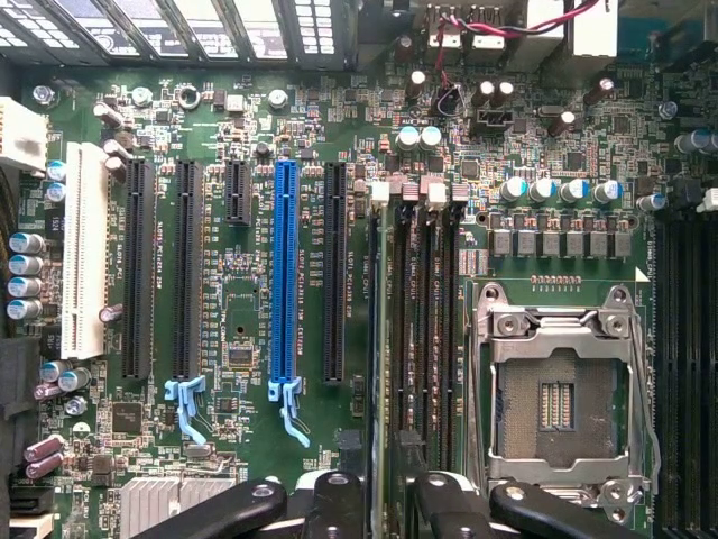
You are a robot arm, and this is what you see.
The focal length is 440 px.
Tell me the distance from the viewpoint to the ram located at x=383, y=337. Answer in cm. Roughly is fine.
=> Around 18 centimetres.
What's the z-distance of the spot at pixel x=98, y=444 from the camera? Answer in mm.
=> Around 186 millimetres.
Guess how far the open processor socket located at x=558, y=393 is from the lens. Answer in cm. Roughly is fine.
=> Around 19 centimetres.
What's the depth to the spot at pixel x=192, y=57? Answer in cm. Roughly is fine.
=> Around 18 centimetres.
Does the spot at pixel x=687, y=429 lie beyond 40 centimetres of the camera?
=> No.
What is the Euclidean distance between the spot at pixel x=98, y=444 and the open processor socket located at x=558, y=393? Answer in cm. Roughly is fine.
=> Around 20 centimetres.
